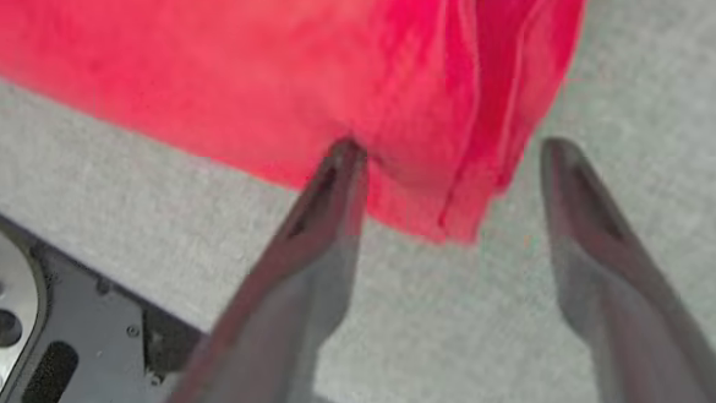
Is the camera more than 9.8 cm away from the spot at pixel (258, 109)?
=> Yes.
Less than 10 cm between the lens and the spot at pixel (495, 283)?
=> No.
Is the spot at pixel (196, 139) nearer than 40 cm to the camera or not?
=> Yes.
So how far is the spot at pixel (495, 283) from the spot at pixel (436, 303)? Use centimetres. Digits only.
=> 1.5
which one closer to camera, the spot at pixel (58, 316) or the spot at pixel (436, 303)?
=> spot at pixel (436, 303)
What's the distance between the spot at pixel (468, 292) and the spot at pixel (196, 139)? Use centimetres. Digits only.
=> 7.5
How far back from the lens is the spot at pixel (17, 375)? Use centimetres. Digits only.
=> 41.5
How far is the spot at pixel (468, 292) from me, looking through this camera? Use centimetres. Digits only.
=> 14.6
